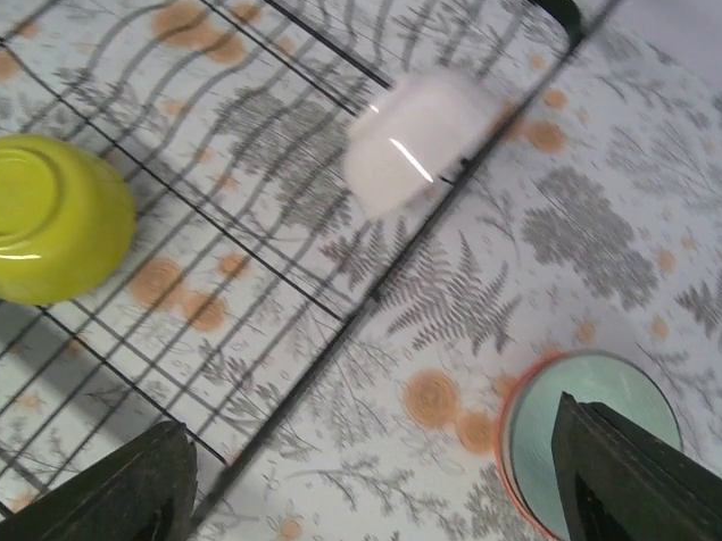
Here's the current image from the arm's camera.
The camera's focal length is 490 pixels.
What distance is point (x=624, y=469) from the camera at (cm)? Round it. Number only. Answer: 7
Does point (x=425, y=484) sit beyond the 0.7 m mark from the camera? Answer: no
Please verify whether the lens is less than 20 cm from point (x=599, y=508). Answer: yes
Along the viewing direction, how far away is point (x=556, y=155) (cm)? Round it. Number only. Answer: 41
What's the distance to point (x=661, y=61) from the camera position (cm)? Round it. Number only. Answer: 44
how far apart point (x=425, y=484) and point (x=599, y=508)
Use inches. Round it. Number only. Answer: 11
